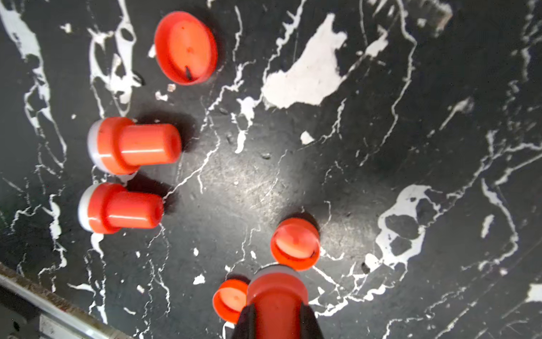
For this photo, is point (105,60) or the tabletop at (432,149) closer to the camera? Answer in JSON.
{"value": "tabletop at (432,149)"}

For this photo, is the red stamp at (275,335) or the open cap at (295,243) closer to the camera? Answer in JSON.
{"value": "red stamp"}

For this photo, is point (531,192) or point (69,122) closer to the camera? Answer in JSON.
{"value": "point (531,192)"}

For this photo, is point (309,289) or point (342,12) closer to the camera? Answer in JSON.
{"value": "point (342,12)"}

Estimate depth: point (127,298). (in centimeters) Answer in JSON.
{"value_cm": 17.8}

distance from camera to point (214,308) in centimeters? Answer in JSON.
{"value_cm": 16.1}

